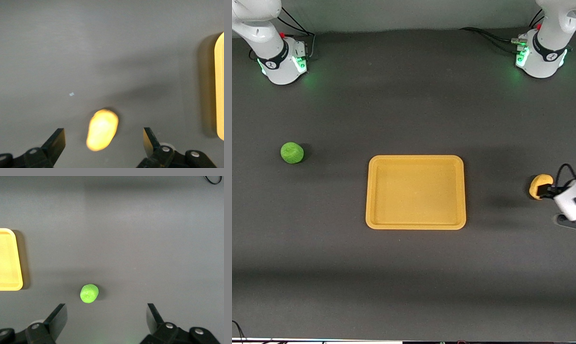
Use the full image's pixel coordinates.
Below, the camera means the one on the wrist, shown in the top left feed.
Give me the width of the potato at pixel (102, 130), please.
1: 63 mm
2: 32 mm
1: 63 mm

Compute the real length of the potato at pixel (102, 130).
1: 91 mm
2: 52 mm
1: 91 mm

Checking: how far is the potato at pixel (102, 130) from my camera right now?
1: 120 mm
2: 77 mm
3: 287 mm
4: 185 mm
3: 287 mm

